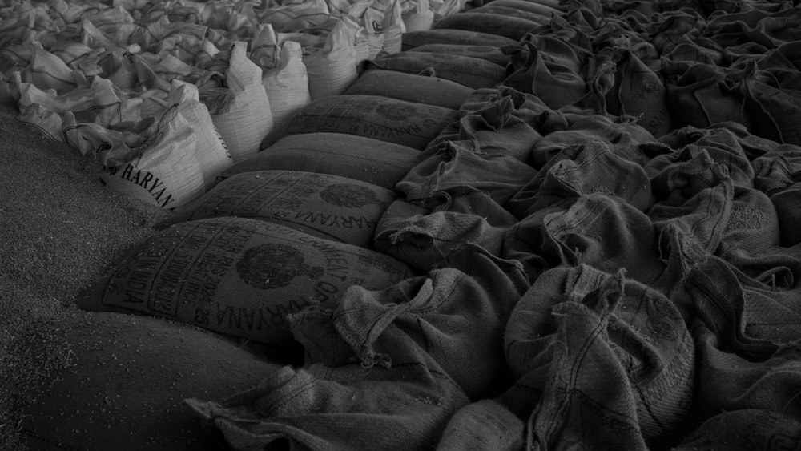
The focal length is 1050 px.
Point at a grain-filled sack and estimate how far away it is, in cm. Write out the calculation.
Pixel: (236, 277)
Edges: (80, 296), (409, 270)
Apparent size = √((409 - 80)² + (296 - 270)²) = 330 px
Actual size ≈ 78.0 cm
Depth = focal length × actual size / apparent size = 1050 × 78.0 / 330 = 248.2 cm
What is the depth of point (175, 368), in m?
2.155
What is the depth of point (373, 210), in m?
2.843
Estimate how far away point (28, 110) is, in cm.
315.9
